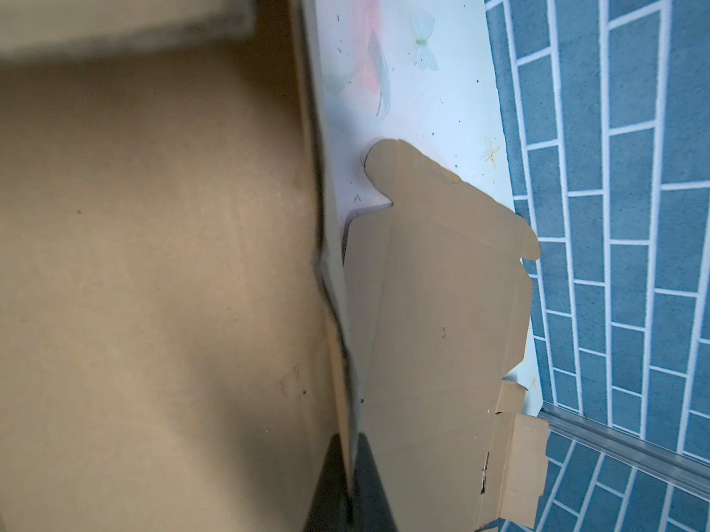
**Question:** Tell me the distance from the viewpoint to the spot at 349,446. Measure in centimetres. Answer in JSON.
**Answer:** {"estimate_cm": 8.1}

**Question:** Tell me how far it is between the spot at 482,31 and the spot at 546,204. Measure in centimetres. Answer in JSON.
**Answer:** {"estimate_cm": 21.7}

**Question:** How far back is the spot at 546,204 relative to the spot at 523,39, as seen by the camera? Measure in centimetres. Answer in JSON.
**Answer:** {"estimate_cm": 7.1}

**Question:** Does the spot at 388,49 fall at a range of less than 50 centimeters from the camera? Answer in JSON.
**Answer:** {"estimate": true}

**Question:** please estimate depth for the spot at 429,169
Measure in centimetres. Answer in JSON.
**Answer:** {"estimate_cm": 28.9}

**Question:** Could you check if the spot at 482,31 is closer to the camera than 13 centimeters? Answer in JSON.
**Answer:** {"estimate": false}

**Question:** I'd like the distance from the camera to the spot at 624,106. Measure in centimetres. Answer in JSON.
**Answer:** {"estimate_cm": 32.0}

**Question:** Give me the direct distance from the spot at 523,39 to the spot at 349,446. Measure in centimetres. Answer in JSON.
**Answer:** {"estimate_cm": 43.2}

